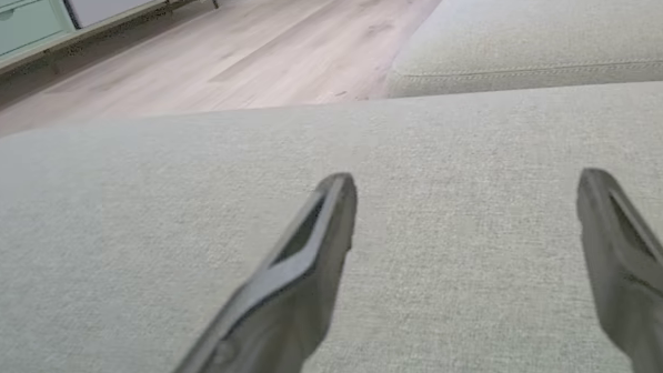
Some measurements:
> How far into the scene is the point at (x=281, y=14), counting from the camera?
Maybe 105.2 inches.
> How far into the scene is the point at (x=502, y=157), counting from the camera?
Maybe 12.9 inches.
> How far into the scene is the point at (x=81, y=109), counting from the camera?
Maybe 79.4 inches.
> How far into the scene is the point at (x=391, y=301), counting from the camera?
Maybe 9.9 inches.
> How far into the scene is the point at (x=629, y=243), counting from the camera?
Maybe 3.1 inches.
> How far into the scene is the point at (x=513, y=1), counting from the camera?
Maybe 27.8 inches.
